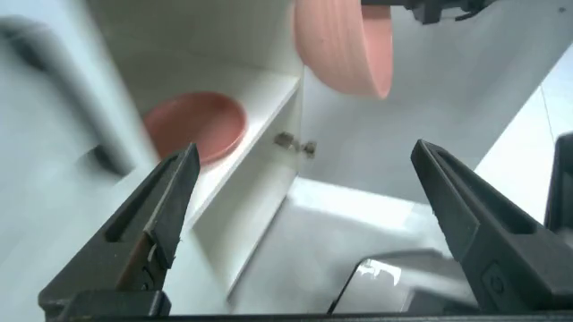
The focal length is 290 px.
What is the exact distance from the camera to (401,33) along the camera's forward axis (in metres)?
0.485

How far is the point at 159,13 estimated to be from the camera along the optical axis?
626mm

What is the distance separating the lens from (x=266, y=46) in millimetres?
573

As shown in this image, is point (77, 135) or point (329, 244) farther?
point (329, 244)

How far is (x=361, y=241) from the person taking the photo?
0.841 m

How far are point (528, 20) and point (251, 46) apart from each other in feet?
1.515

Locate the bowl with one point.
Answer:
(345, 45)

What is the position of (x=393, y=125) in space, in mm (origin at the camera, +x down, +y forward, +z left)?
(-86, 618, -234)

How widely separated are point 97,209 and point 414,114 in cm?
56.3

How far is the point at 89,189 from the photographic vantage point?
0.220 metres

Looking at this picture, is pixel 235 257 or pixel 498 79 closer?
pixel 498 79

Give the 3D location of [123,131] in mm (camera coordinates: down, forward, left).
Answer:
(-28, 236, 129)

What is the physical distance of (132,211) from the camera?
0.294 feet

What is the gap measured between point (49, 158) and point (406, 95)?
0.557 meters

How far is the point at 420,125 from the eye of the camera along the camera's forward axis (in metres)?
0.602

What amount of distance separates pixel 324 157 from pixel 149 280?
0.675 m

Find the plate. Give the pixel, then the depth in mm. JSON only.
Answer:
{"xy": [198, 125], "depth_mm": 463}

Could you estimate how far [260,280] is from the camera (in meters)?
0.746

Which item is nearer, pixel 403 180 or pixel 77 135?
pixel 77 135
